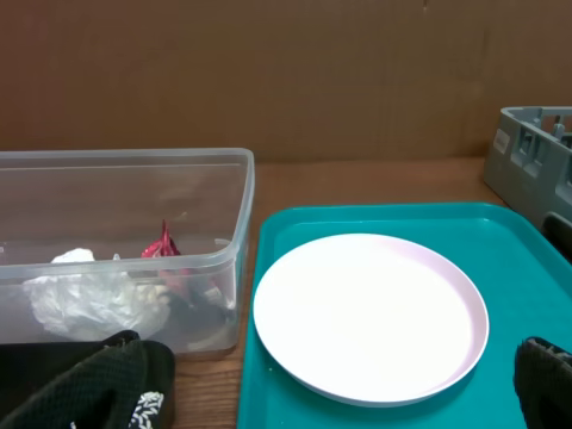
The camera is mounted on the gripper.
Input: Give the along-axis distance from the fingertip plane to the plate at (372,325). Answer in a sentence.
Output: Along where the gripper points, the separation between its tips and the plate at (372,325) is 17.0 centimeters.
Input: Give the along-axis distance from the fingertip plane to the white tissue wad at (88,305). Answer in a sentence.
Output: Along where the gripper points, the separation between its tips and the white tissue wad at (88,305) is 12.3 centimeters.
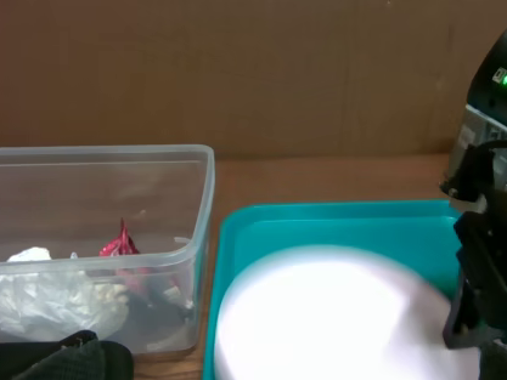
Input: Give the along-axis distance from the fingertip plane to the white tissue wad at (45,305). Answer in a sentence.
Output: Along where the gripper points, the separation between its tips and the white tissue wad at (45,305) is 12.3 centimeters.
